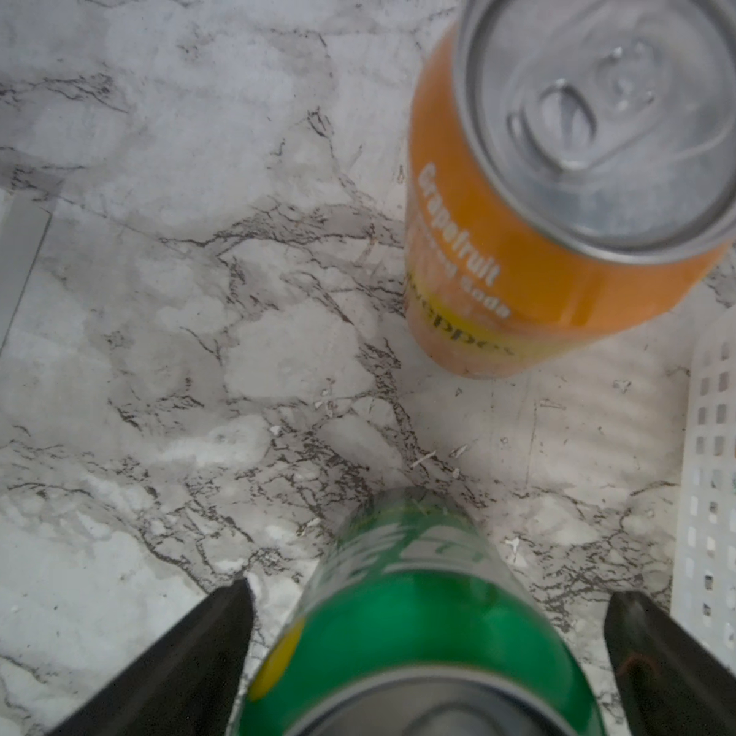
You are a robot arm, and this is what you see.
Input: fingers to the bright green can at (x=419, y=645) how far
Output: ~0.040 m
Input: Moving forward 0.021 m along where it's aimed, does the hand stay short of the orange can at (x=599, y=121)? Reply YES or NO.
Output: NO
Input: How far does the orange can at (x=599, y=121) sit to either side of the jaws?
Output: 0.026 m to the right
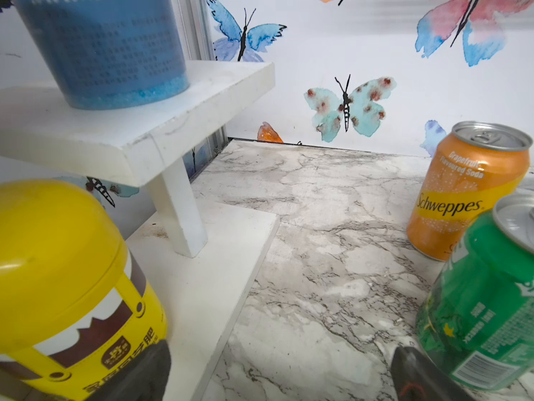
Input: fingers to the orange can at (x=480, y=164) how far
Output: ~0.198 m
Input: Moving forward 0.01 m along where it's aimed, does the hand stay short of the bright green can at (x=525, y=289)? Reply YES or NO.
Output: YES
Input: How far does the bright green can at (x=525, y=289) sit to either side of the jaws?
Output: 0.112 m to the right
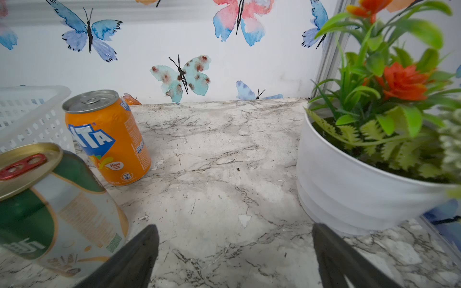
Input: fingers to the can at (x=64, y=223) how far
Output: ~0.126 m
